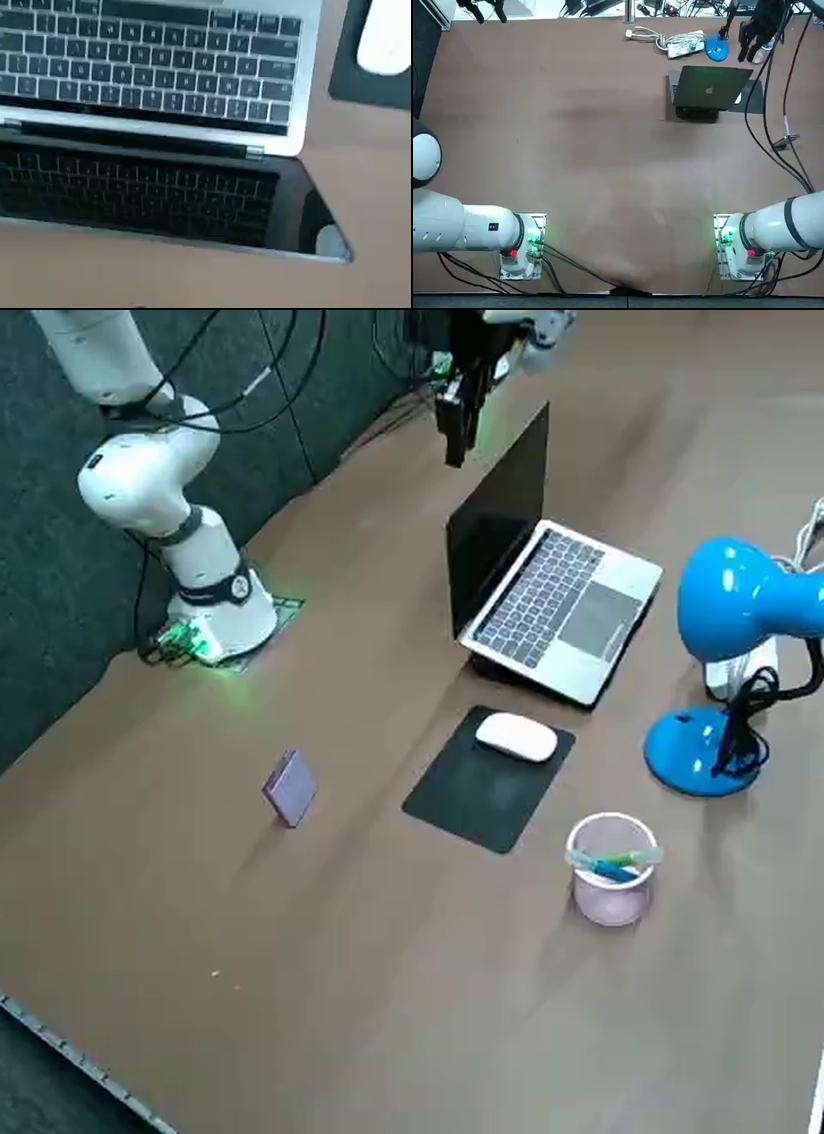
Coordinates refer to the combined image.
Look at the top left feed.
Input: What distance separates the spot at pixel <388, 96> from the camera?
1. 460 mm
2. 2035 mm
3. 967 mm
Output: 1. 460 mm
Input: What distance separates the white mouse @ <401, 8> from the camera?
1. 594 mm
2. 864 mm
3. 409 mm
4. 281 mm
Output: 3. 409 mm
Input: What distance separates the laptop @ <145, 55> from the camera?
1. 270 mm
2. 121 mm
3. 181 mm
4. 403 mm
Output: 4. 403 mm
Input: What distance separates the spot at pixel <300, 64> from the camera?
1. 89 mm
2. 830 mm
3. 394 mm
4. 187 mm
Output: 3. 394 mm
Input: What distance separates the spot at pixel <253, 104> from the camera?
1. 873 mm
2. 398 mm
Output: 2. 398 mm
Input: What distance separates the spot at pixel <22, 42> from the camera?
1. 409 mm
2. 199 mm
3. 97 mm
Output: 1. 409 mm
